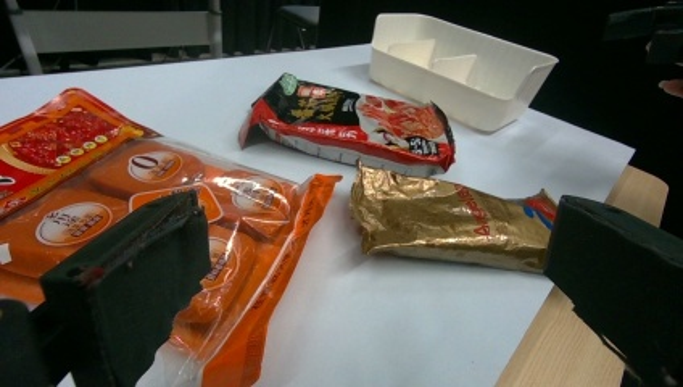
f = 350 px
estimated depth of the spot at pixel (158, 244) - 2.6 inches
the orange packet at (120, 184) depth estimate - 9.0 inches
